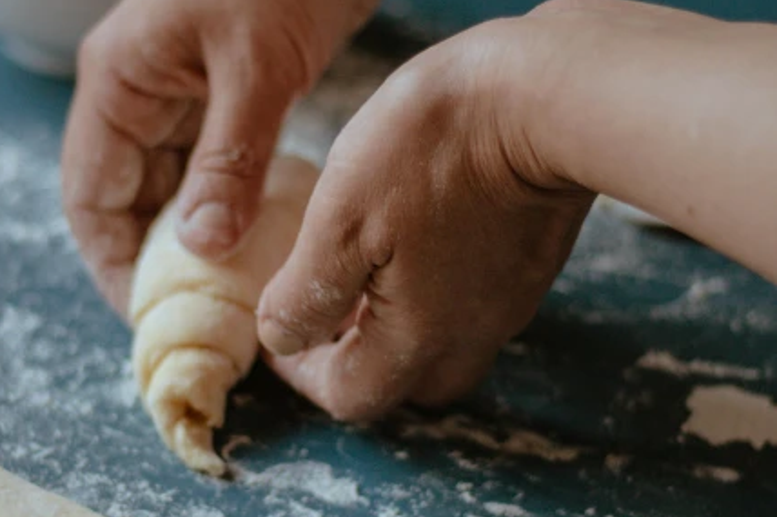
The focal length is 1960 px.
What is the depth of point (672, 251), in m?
0.650
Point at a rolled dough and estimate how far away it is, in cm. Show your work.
Location: (209, 314)
Edges: (162, 438), (282, 155)
Span in pixels = √((282 − 162)² + (438 − 155)²) = 307 px
Physical span ≈ 9.1 cm
Depth = focal length × physical span ÷ span in pixels = 1960 × 9.1 ÷ 307 = 58.1 cm
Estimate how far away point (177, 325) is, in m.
0.573
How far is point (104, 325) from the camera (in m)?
0.613
